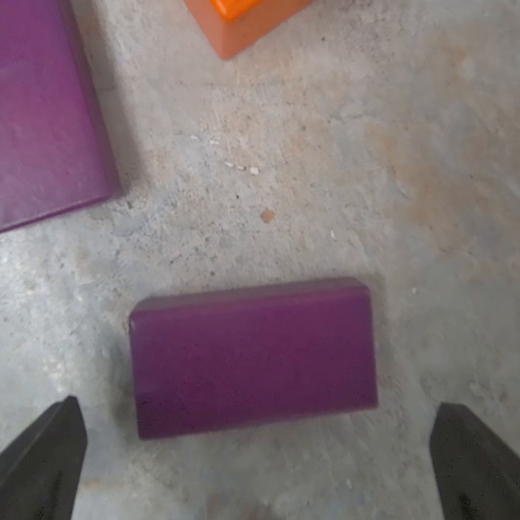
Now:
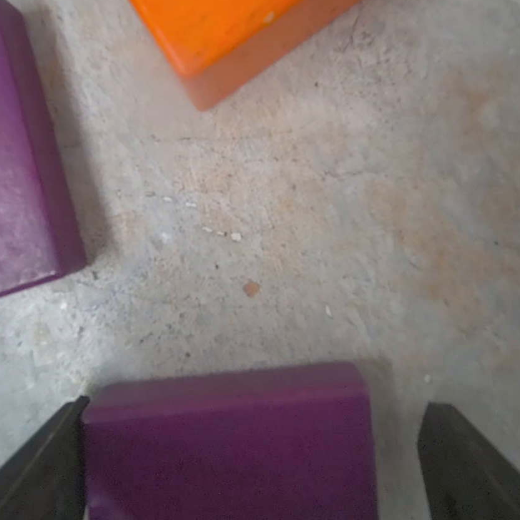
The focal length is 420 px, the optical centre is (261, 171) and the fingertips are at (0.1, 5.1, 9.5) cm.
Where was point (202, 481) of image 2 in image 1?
[233, 369]
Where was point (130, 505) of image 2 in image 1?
[172, 390]
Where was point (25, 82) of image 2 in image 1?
[69, 27]
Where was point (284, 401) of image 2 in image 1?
[301, 301]
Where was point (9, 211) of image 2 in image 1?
[61, 141]
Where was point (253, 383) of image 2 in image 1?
[274, 290]
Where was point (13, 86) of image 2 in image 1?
[62, 29]
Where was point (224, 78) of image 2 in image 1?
[251, 28]
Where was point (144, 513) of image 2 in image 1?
[184, 396]
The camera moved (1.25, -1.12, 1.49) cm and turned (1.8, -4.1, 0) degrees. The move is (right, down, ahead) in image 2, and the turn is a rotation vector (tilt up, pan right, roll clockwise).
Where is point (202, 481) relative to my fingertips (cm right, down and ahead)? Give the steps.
In image 1: (233, 369)
Lens distortion: small
Corrected for the turn = (233, 369) rotated by (-1.8, 4.1, 0) degrees = (263, 385)
Disparity in y = 385 - 481 = -96 px
Pixels from centre = 385 - 171 = 214 px
Depth = (focal length * move down - pixels from centre * move ahead) / disparity = (420 * (-1.12) - 214 * 1.49) / (-96) = (-470.4 - 318.86) / (-96) = -789.26 / (-96) = 8.2 cm
Right of the camera ~ -1.1 cm
Down from the camera ~ 5.7 cm
Offset = (right, down, depth) - fingertips = (-1.1, 5.7, 8.2) - (0.1, 5.1, 9.5) = (-1.2, 0.6, -1.3) cm
Between the fingers? yes
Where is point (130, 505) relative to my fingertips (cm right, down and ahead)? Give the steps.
In image 1: (172, 390)
Lens distortion: small
Corrected for the turn = (172, 390) rotated by (-1.8, 4.1, 0) degrees = (202, 404)
Disparity in y = 404 - 505 = -101 px
Pixels from centre = 404 - 171 = 233 px
Depth = (focal length * move down - pixels from centre * move ahead) / disparity = (420 * (-1.12) - 233 * 1.49) / (-101) = (-470.4 - 347.17) / (-101) = -817.57 / (-101) = 8.1 cm
Right of the camera ~ -2.5 cm
Down from the camera ~ 6.0 cm
Offset = (right, down, depth) - fingertips = (-2.5, 6.0, 8.1) - (0.1, 5.1, 9.5) = (-2.6, 0.9, -1.4) cm
Between the fingers? maybe
